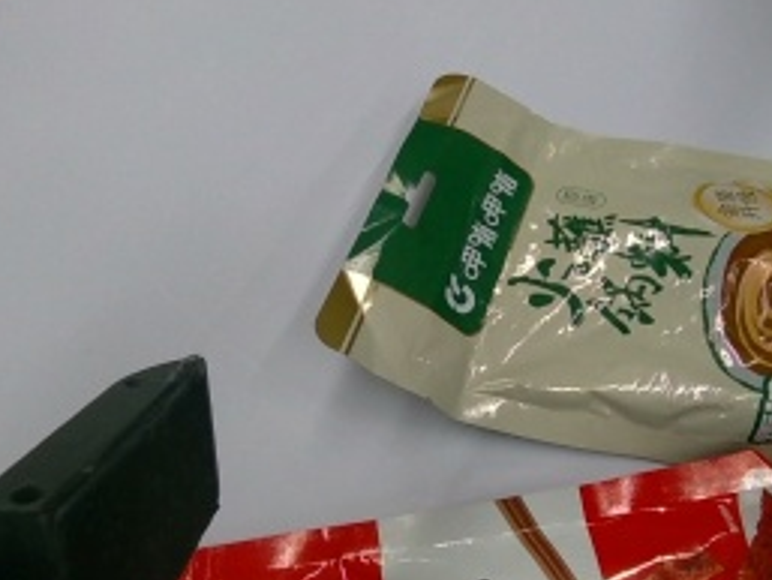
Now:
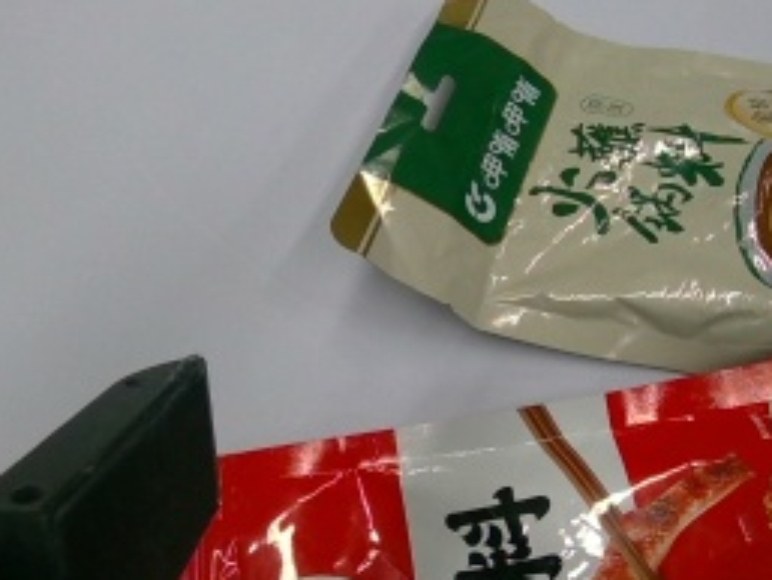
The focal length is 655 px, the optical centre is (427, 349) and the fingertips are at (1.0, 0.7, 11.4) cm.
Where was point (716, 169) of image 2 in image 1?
[685, 262]
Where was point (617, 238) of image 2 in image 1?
[591, 329]
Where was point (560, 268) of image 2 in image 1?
[536, 359]
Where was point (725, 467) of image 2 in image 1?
[694, 561]
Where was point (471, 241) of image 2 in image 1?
[451, 333]
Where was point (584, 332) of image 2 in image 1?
[559, 422]
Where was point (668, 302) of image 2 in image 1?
[639, 394]
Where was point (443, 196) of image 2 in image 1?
[423, 291]
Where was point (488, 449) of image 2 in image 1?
[467, 540]
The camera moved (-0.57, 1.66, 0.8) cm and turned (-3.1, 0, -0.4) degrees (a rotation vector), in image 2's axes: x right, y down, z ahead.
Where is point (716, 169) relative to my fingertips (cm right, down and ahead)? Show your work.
In image 1: (685, 262)
Lens distortion: small
With the camera's turn undone = (685, 262) rotated by (3.1, 0, 0.4) degrees = (688, 227)
Shift in y = 227 - 169 = 58 px
Pixels from centre = 227 - 349 = -122 px
Depth = (focal length × move down - pixels from centre × move ahead) / shift = (655 × 1.66 - (-122) × 0.8) / 58 = (1087.3 - (-97.6)) / 58 = 1184.9 / 58 = 20.4 cm
Right of the camera = (x - centre x) × depth / focal length = (716 - 427) × 20.4 / 655 = 9.0 cm
Down from the camera = (y - centre y) × depth / focal length = (169 - 349) × 20.4 / 655 = -5.6 cm
Offset = (right, down, depth) - fingertips = (9.0, -5.6, 20.4) - (1.0, 0.7, 11.4) = (8.0, -6.3, 9.0) cm
Between the fingers? no
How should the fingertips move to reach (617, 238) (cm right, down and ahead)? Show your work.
In image 1: (591, 329)
Lens distortion: small
With the camera's turn undone = (591, 329) rotated by (3.1, 0, 0.4) degrees = (592, 295)
Shift in y = 295 - 238 = 57 px
Pixels from centre = 295 - 349 = -54 px
Depth = (focal length × move down - pixels from centre × move ahead) / shift = (655 × 1.66 - (-54) × 0.8) / 57 = (1087.3 - (-43.2)) / 57 = 1130.5 / 57 = 19.8 cm
Right of the camera = (x - centre x) × depth / focal length = (617 - 427) × 19.8 / 655 = 5.7 cm
Down from the camera = (y - centre y) × depth / focal length = (238 - 349) × 19.8 / 655 = -3.4 cm
Offset = (right, down, depth) - fingertips = (5.7, -3.4, 19.8) - (1.0, 0.7, 11.4) = (4.7, -4.1, 8.4) cm
Between the fingers? no
